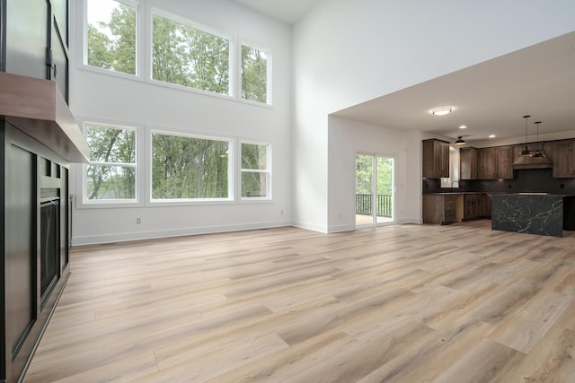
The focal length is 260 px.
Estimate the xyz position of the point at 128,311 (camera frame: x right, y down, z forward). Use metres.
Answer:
(-1.29, 0.98, 2.13)

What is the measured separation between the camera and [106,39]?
4.82 meters

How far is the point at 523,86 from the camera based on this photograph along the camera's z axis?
4.23 meters

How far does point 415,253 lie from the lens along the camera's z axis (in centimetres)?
402

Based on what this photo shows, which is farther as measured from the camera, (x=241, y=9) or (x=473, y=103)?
(x=241, y=9)

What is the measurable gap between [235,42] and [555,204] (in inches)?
310

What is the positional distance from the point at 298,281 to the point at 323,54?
5214mm

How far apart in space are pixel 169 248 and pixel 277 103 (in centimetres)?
435

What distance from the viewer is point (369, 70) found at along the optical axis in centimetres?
490

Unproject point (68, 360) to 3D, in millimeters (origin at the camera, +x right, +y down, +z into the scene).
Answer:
(-1270, 981, 1527)

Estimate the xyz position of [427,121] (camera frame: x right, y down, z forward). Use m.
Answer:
(3.47, -1.74, 6.53)

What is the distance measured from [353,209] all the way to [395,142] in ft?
8.33

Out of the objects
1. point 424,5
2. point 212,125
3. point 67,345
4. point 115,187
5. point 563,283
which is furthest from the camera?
point 212,125

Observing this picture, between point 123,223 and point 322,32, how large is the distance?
228 inches

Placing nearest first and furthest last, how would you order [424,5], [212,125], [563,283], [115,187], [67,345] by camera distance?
[67,345] < [563,283] < [424,5] < [115,187] < [212,125]

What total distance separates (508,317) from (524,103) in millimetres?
4956

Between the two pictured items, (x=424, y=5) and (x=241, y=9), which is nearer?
(x=424, y=5)

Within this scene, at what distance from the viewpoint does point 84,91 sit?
448cm

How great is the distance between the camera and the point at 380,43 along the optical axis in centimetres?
473

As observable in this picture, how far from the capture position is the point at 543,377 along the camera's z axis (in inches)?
54.7

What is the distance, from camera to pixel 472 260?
362 centimetres

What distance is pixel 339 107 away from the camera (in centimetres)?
557

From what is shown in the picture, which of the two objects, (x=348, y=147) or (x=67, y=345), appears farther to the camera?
(x=348, y=147)
